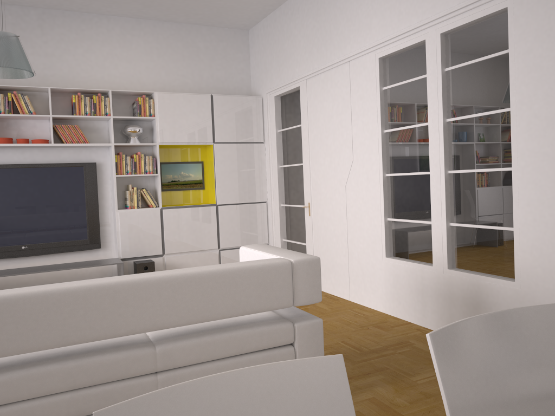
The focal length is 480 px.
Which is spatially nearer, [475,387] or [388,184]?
[475,387]

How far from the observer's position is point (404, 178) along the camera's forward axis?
13.9ft

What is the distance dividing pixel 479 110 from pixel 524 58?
0.49 m

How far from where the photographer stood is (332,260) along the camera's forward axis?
17.4 ft

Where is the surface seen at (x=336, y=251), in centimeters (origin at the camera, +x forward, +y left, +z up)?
(521, -64, -58)

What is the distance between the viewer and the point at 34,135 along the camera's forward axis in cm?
572

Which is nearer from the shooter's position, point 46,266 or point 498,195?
point 498,195

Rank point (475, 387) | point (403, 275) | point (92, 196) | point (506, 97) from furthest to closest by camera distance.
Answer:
point (92, 196), point (403, 275), point (506, 97), point (475, 387)

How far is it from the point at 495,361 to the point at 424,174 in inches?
118

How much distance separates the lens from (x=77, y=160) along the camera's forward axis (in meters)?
5.93

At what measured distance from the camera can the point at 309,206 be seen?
18.6ft

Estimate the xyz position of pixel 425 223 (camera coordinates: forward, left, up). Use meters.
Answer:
(4.05, -1.24, -0.22)

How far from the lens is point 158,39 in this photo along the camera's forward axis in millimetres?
6436

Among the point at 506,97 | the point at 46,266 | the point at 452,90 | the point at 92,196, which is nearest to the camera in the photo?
the point at 506,97

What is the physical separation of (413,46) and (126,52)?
3.86 meters

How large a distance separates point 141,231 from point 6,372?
3993 mm

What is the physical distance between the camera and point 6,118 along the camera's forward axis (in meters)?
5.52

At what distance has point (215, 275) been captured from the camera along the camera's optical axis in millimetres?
2416

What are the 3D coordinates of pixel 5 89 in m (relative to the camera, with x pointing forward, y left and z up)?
(5.51, 3.12, 1.24)

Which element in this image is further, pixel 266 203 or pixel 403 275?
pixel 266 203

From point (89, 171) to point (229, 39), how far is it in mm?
2717

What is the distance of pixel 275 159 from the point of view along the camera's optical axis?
21.1 feet

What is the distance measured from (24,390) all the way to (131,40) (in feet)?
17.0
